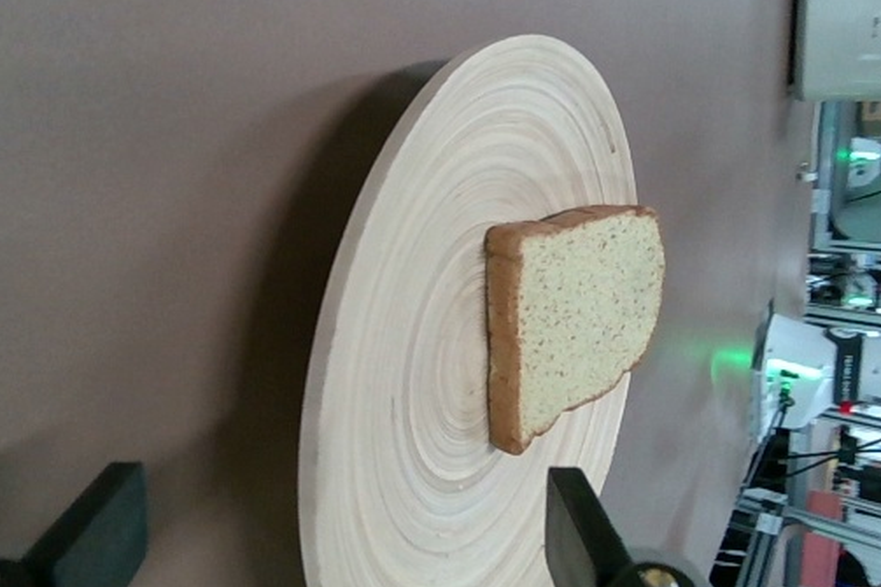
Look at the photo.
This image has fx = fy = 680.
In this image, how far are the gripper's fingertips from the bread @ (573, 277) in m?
Distance is 0.214 m.
